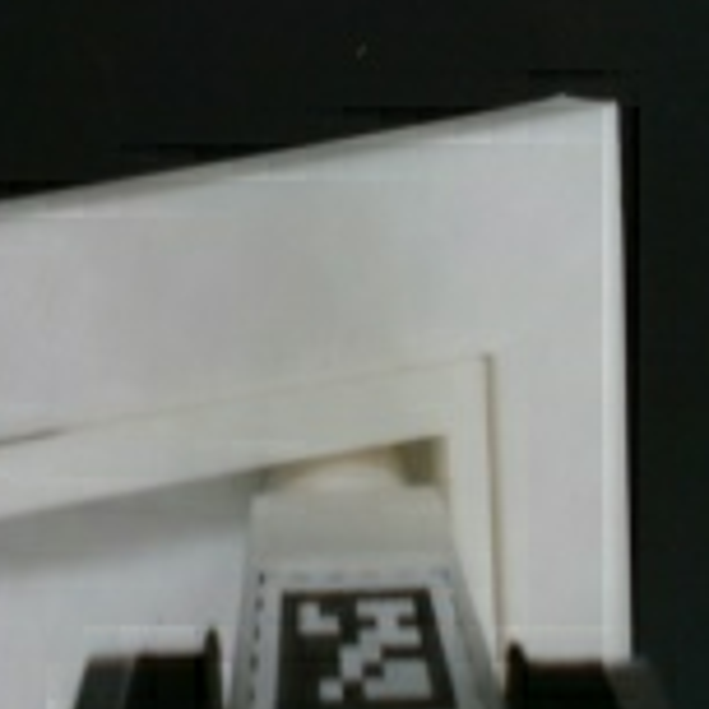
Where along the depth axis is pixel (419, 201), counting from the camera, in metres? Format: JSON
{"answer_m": 0.117}
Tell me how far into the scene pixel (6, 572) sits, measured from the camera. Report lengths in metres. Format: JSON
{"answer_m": 0.148}
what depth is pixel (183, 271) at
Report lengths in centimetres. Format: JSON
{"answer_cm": 11.7}
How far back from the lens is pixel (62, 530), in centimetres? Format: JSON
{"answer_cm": 14.7}
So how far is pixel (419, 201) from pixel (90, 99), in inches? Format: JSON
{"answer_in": 2.6}
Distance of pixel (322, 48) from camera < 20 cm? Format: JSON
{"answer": true}
